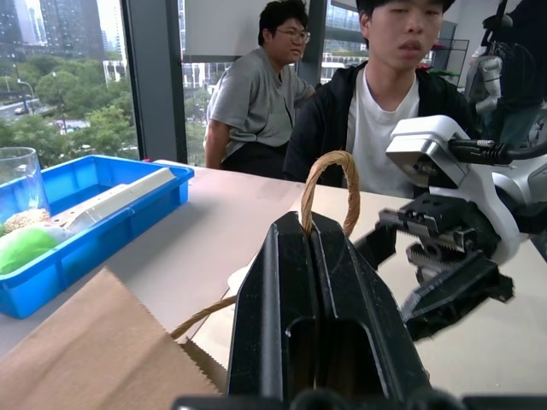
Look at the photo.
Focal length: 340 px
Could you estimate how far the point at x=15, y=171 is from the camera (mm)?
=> 412 mm
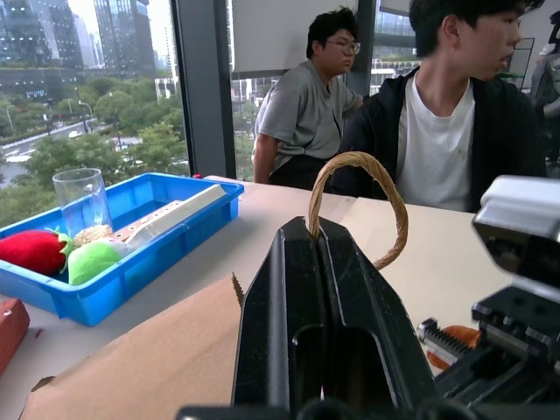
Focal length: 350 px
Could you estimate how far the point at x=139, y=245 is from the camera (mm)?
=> 430 mm
